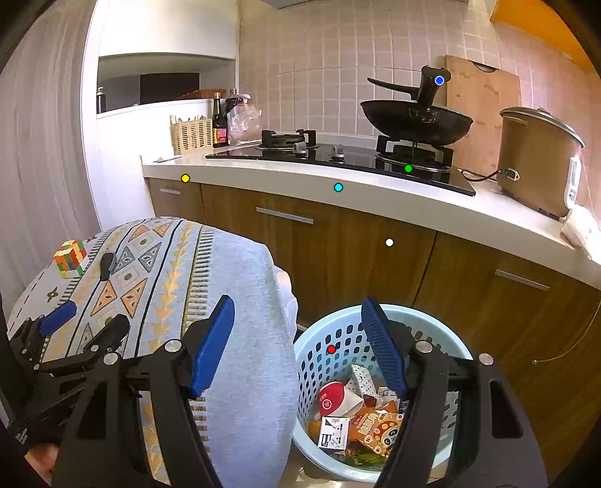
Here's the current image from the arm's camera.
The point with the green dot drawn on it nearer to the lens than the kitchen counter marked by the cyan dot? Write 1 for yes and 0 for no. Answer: 0
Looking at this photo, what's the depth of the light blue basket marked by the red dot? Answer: 348 mm
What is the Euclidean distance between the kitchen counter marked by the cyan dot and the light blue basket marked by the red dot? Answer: 270 mm
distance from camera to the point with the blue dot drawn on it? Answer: 208 mm
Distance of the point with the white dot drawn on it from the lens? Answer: 389 mm
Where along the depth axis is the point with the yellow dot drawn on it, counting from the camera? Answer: 603 mm
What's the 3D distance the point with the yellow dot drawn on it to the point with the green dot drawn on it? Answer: 604 mm
